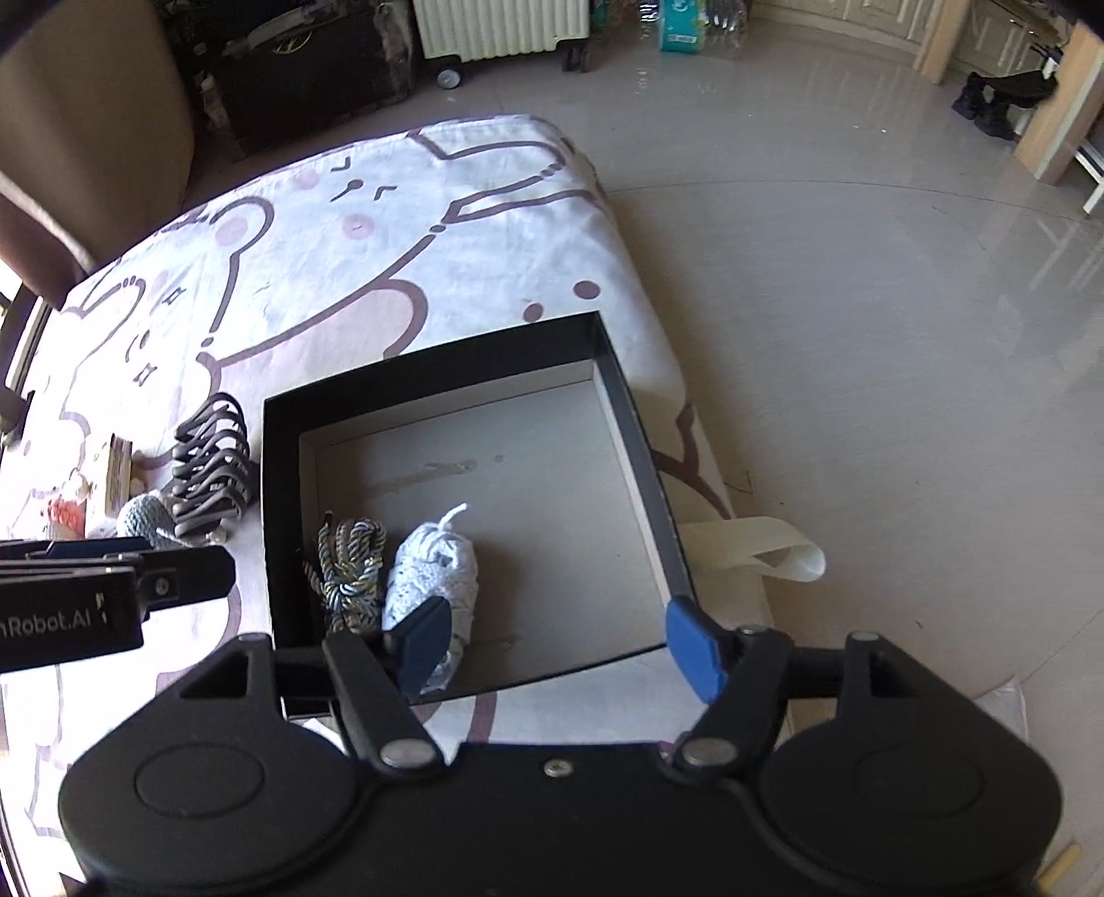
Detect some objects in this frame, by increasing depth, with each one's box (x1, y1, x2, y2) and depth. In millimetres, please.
- white yarn bundle: [383, 504, 477, 693]; 251 mm
- braided cord bundle: [304, 513, 386, 633]; 256 mm
- cream ribbon: [678, 517, 827, 582]; 289 mm
- black storage box: [262, 313, 693, 698]; 319 mm

